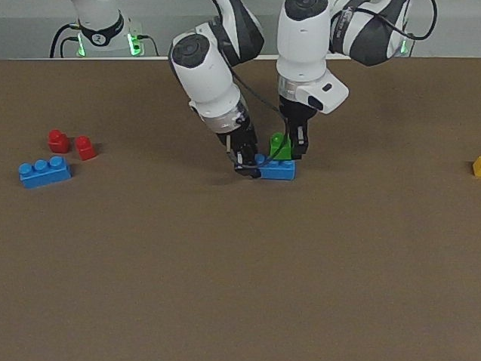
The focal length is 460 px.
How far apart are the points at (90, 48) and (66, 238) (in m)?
0.621
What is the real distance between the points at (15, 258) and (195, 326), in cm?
38.3
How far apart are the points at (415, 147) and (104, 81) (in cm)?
78.3
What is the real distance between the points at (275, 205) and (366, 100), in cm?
38.3
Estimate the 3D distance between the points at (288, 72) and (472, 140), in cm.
56.0
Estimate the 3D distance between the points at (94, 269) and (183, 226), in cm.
18.9
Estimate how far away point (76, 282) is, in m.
0.883
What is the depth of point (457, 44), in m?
2.108
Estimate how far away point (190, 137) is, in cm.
108.7
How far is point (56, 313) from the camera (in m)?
0.849
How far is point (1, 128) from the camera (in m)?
1.093
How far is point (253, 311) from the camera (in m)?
0.860
